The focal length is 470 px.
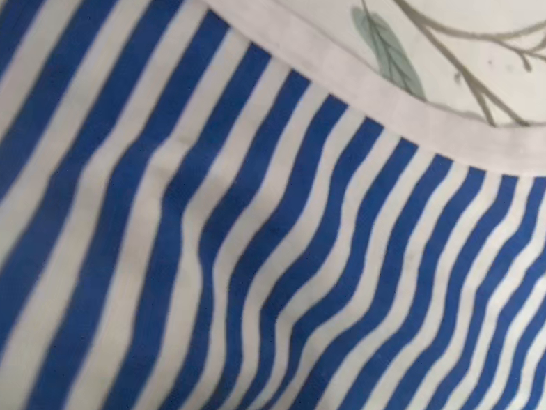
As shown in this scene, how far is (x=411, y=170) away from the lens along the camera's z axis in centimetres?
10.2

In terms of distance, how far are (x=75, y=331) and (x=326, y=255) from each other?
48mm

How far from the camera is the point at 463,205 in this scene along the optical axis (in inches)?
4.19

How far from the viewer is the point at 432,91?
10.8 cm

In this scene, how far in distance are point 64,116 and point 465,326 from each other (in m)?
0.095

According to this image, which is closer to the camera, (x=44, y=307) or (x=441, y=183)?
(x=44, y=307)

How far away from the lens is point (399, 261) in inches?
4.02

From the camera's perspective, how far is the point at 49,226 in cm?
8.4

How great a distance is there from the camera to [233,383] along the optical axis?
93 millimetres

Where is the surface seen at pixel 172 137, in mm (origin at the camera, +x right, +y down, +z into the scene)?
(-19, -12, 89)

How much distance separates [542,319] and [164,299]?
0.094 m

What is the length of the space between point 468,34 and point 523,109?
0.024 metres

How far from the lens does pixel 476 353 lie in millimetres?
110

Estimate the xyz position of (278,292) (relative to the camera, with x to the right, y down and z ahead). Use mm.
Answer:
(1, 17, 96)

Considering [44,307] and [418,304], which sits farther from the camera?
[418,304]

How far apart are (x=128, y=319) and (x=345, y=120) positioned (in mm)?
56

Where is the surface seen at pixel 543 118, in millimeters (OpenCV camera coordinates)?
(71, -21, 118)

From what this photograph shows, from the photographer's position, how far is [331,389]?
0.100 m

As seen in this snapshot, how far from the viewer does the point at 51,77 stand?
8.3 cm

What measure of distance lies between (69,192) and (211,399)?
45mm
